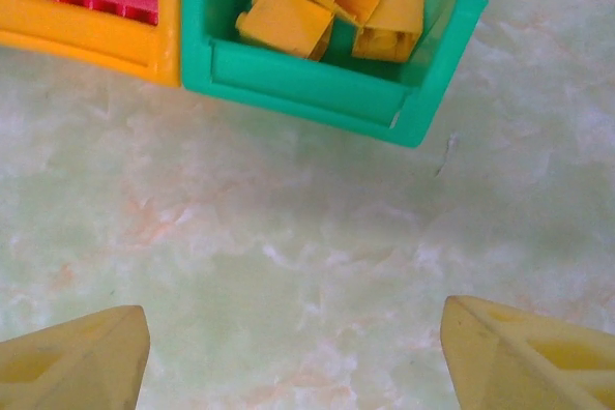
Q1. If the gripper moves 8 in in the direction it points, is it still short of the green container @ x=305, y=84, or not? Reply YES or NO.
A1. NO

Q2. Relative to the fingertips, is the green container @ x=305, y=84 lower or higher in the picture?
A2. higher

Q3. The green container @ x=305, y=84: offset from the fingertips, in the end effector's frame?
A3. 0.3 in right; 1.0 in up; 4.6 in forward

